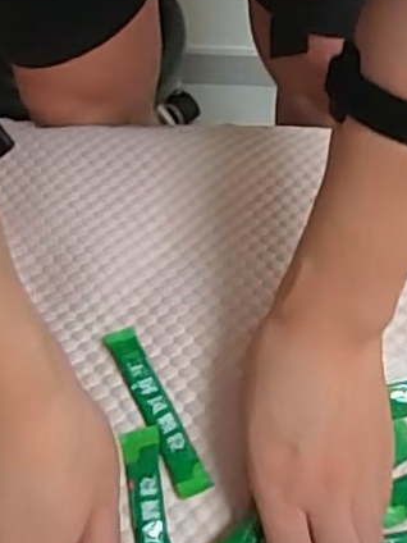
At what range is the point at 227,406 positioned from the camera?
0.516m

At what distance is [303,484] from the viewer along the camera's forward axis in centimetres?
41.5

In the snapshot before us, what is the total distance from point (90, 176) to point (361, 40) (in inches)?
11.82

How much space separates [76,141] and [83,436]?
278 mm

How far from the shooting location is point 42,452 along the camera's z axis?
384 mm

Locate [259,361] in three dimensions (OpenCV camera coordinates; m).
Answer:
(0.030, 0.047, 0.426)

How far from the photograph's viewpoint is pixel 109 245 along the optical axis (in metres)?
0.575

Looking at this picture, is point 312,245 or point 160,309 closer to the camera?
point 312,245

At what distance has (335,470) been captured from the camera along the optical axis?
41.7 centimetres

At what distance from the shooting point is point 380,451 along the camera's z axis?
0.437 m

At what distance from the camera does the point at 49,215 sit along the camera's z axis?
0.581 metres

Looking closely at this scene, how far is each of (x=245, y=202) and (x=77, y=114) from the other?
0.494 feet

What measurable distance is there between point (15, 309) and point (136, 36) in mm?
333

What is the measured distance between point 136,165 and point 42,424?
10.61 inches

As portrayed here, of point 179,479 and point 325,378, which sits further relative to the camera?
point 179,479

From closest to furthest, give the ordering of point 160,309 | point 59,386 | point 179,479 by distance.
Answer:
point 59,386
point 179,479
point 160,309

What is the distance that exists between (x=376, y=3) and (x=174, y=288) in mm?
279

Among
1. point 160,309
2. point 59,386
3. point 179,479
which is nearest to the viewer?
point 59,386

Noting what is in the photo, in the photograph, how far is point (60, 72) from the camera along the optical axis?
598 mm

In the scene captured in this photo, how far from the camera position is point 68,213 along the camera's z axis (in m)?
0.583

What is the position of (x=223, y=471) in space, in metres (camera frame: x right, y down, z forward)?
(0.012, 0.121, 0.496)

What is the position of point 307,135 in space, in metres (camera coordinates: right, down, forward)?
(0.085, -0.111, 0.630)
